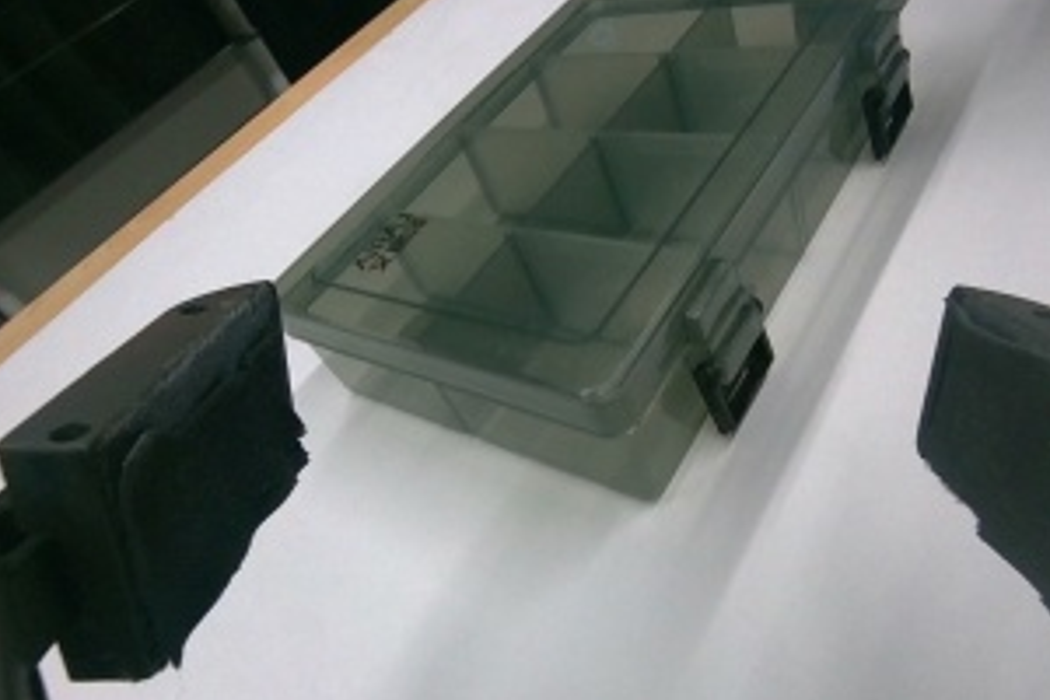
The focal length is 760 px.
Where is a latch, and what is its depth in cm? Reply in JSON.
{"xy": [726, 309], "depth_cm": 18.1}
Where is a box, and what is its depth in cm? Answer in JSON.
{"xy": [530, 295], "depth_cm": 19.2}
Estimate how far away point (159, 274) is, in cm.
38.7
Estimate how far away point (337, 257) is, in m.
0.24
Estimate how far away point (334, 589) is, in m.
0.21
